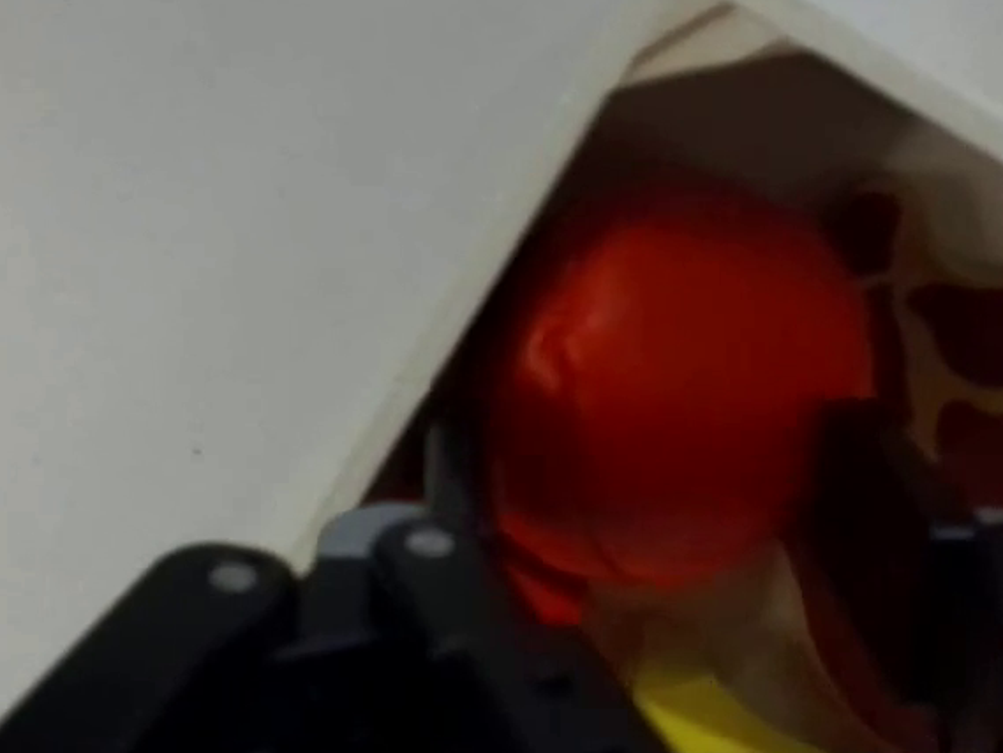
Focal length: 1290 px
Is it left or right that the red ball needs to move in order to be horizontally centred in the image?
Left
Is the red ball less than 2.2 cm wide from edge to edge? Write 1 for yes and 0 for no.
0
